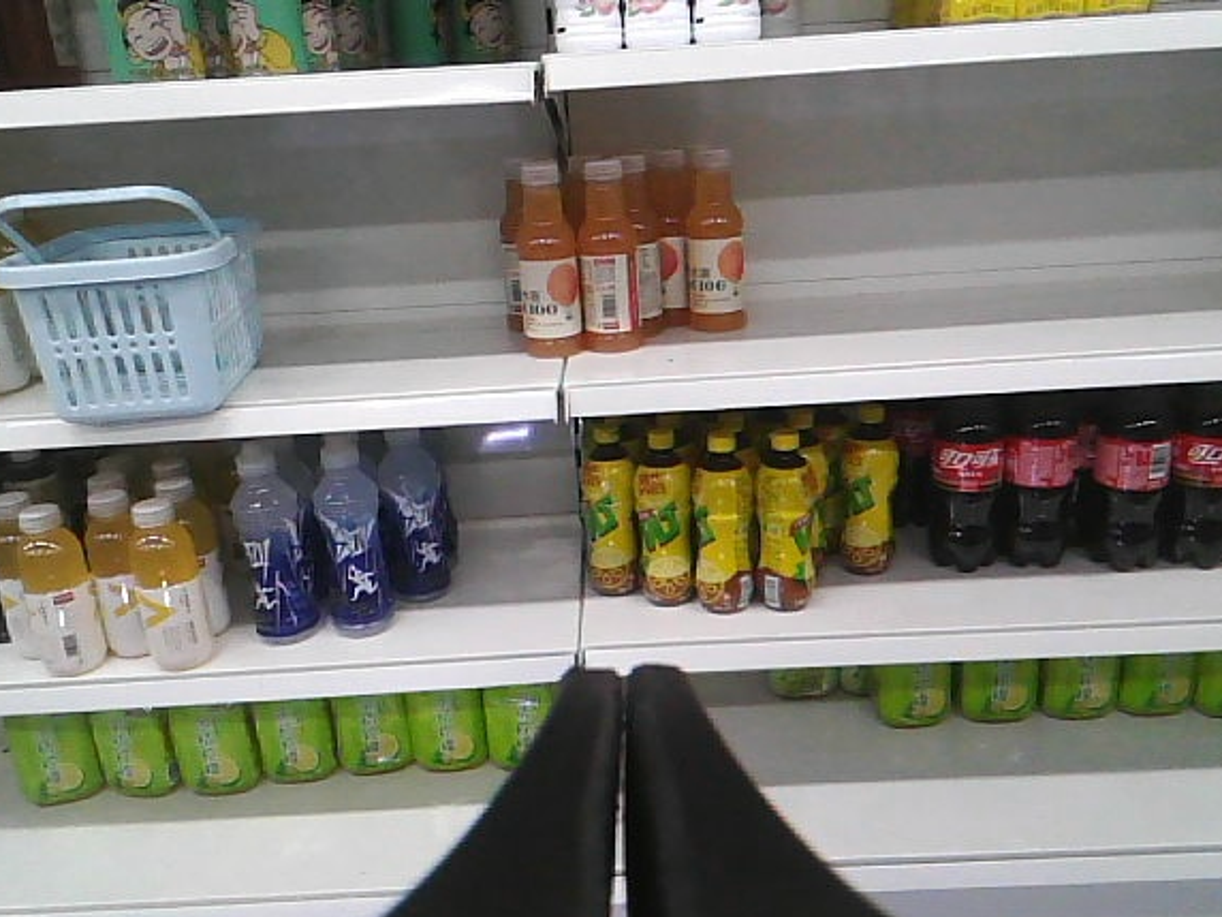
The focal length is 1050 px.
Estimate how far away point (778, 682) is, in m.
1.465
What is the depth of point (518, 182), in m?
1.153
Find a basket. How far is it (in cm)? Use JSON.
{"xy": [139, 315], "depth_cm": 95.8}
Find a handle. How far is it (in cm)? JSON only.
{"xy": [3, 208], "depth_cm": 92.9}
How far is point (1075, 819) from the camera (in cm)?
121.8
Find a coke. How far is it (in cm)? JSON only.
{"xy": [1212, 439], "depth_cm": 116.6}
